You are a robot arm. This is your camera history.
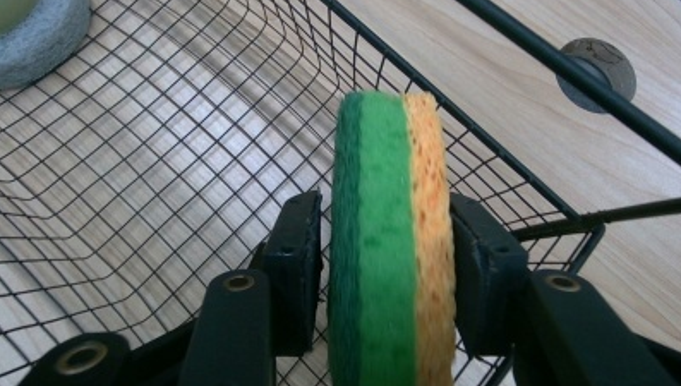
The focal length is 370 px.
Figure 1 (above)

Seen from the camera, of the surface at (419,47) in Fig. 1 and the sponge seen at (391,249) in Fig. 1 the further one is the surface at (419,47) in Fig. 1.
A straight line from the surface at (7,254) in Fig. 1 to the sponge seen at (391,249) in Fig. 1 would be 0.191 meters long.
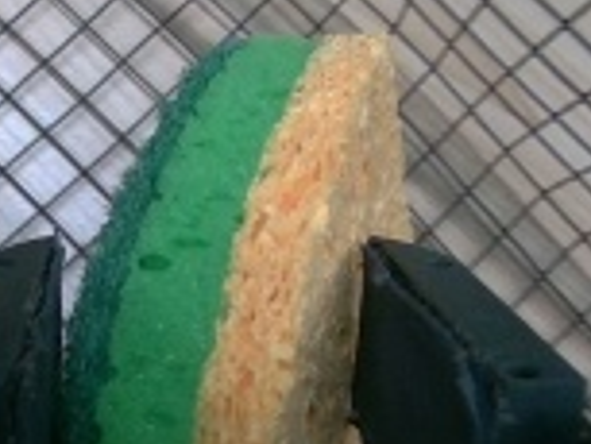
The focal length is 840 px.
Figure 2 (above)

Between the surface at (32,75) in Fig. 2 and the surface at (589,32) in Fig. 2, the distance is 0.134 meters.
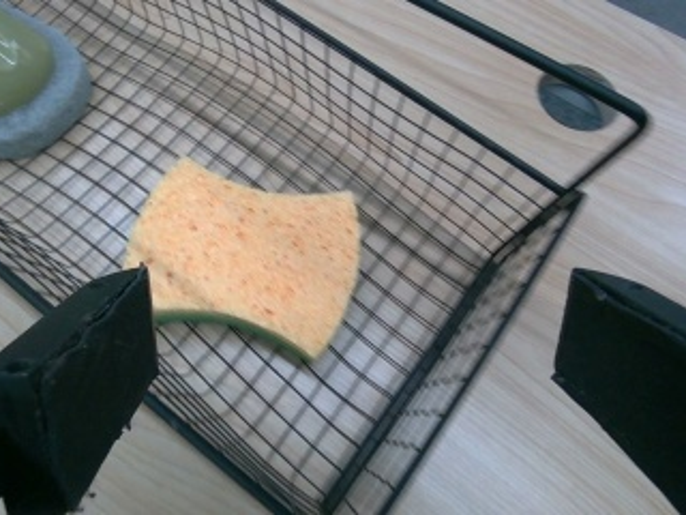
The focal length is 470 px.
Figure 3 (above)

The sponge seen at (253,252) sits 0.200 meters from the camera.
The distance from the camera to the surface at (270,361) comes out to 0.212 meters.
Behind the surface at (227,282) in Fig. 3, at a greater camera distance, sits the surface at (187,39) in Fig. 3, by 0.077 meters.
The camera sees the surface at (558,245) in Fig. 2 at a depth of 0.205 meters.
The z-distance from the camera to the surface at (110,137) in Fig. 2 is 0.190 meters.
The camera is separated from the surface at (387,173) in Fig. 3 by 0.252 meters.
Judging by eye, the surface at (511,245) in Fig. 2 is 0.203 meters from the camera.
